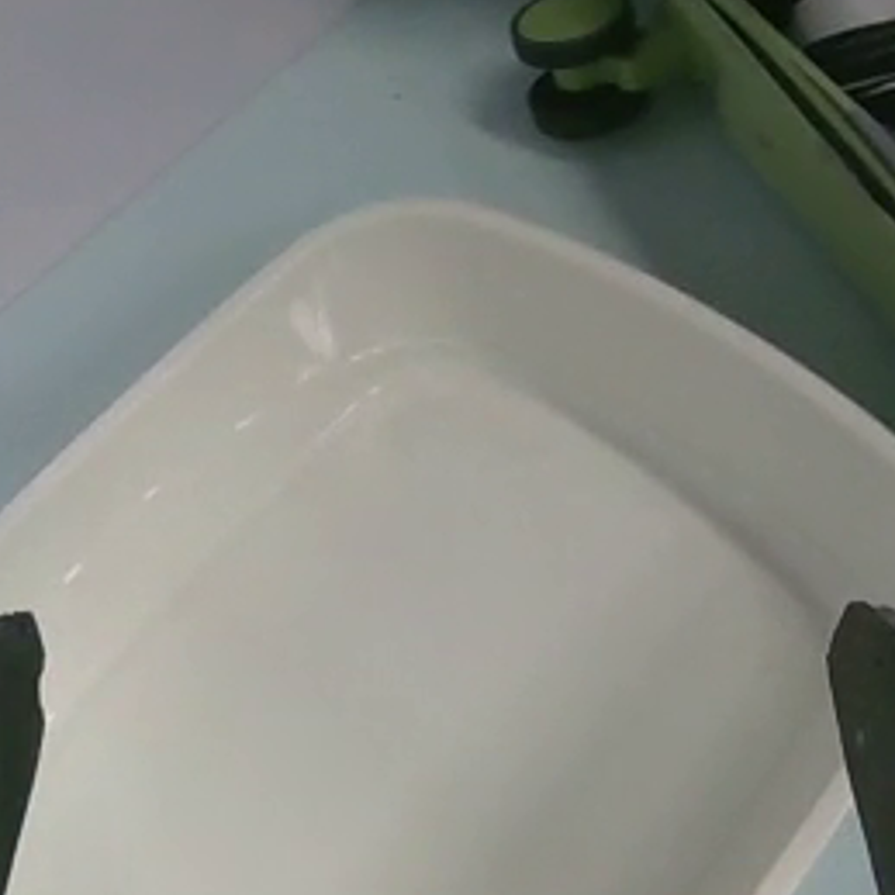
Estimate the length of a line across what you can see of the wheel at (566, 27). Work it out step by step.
Actual span ≈ 5.3 cm
Endpoints: (511, 41), (632, 11)
Apparent span = √((632 − 511)² + (41 − 11)²) = 125 px
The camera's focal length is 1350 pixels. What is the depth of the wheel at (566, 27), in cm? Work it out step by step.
Distance = focal length × actual span ÷ apparent span = 1350 × 5.3 ÷ 125 = 57.2 cm
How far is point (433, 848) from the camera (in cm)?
46.5
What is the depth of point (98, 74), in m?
0.592
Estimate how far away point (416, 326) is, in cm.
54.8
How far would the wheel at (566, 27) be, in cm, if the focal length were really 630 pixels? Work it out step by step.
Distance = focal length × actual span ÷ apparent span = 630 × 5.3 ÷ 125 = 26.7 cm
